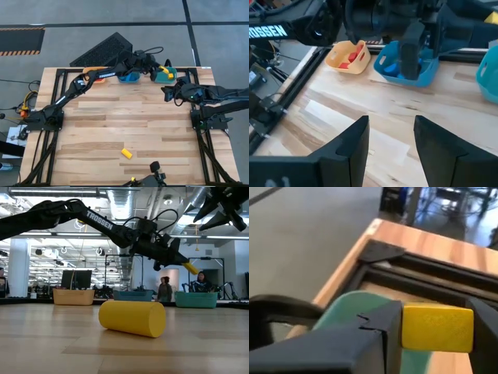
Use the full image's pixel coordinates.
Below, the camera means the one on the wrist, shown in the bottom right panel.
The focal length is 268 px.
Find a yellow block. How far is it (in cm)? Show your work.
Pixel: (438, 327)
Endpoints: (436, 351), (438, 304)
Apparent span = √((438 − 436)² + (351 − 304)²) = 47 px
True span ≈ 1.6 cm
Depth = focal length × true span / apparent span = 268 × 1.6 / 47 = 9.1 cm
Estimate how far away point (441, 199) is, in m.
2.51
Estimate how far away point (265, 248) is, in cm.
173.2
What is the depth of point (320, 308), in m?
0.27
